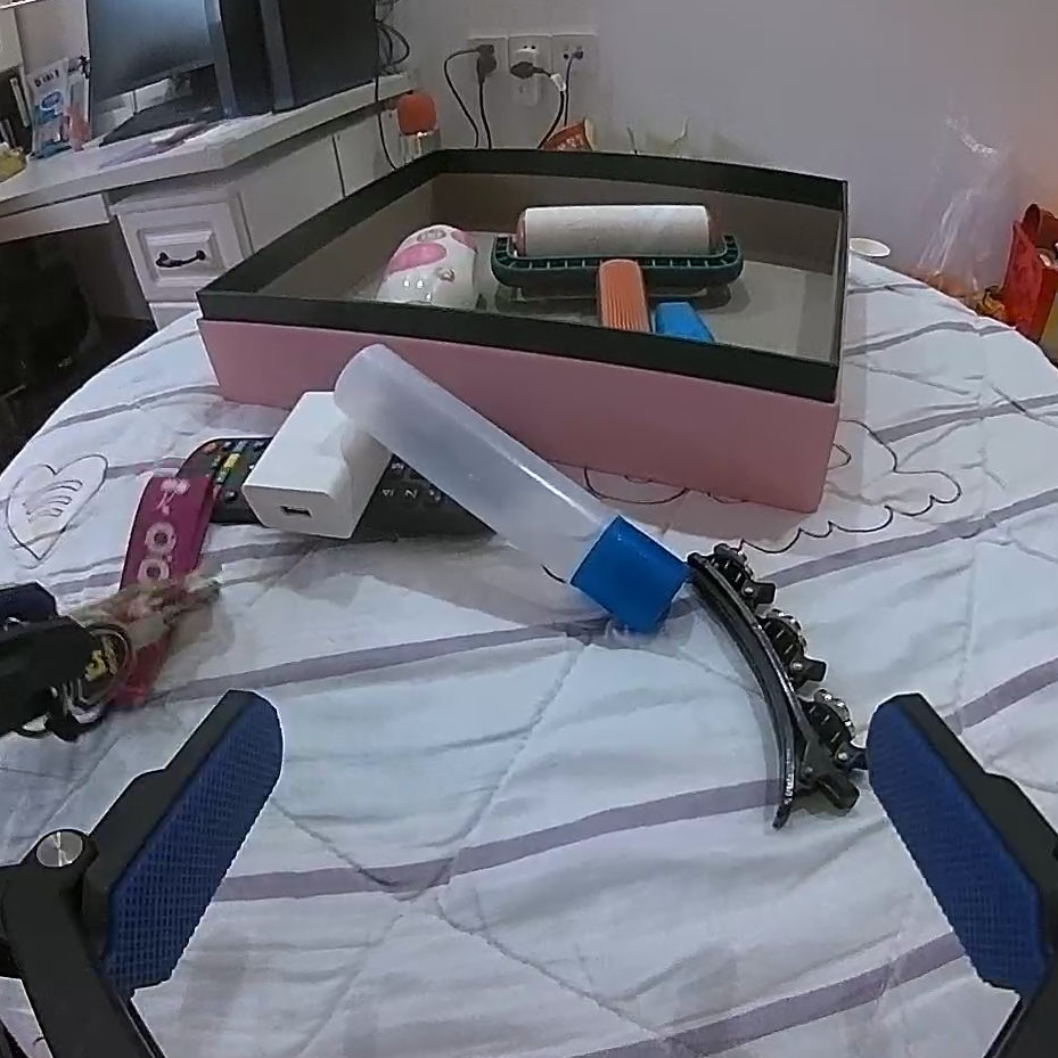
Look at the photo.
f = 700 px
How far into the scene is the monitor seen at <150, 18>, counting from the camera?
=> roughly 103.5 cm
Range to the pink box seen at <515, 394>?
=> roughly 25.2 cm
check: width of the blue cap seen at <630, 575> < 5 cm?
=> yes
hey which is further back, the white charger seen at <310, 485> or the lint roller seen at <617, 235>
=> the lint roller
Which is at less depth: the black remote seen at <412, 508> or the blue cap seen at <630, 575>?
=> the blue cap
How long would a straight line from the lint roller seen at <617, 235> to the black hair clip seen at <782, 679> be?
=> roughly 25.3 cm
